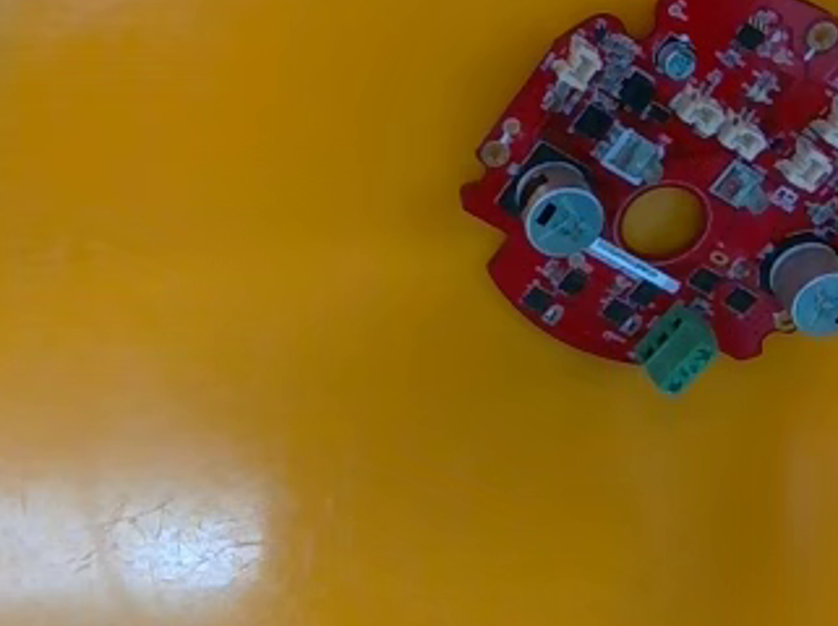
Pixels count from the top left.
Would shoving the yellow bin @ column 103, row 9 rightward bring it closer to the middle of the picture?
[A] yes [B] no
A

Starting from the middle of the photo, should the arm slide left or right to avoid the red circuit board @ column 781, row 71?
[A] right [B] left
B

